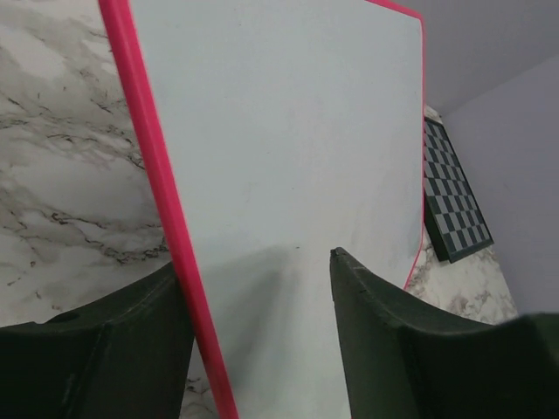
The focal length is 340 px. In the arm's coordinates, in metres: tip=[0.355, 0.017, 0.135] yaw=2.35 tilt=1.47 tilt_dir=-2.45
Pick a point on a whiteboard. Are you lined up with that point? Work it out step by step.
Whiteboard: at (288, 99)
Spot straight below the gripper: (267, 256)
Error right in the image ≈ -0.015 m, after correcting for the viewing angle (in raw pixels, the point is right of the landing spot)
Error up in the image ≈ 0.061 m
Image right, in the arm's axes = (cos(yaw), sin(yaw)) = (cos(2.35), sin(2.35)) = (-0.703, 0.711)
Image up, in the arm's axes = (-sin(yaw), cos(yaw)) = (-0.711, -0.703)
Move = error right × image right + error up × image up = -0.015 × (-0.703, 0.711) + 0.061 × (-0.711, -0.703) = (-0.033, -0.054) m
New position = tip + move = (0.355, 0.017) + (-0.033, -0.054) = (0.322, -0.037) m
Length of the move = √((-0.033)² + (-0.054)²) = 0.063 m
Lined up (within 0.02 m)? 0.063 ≥ 0.02, so no
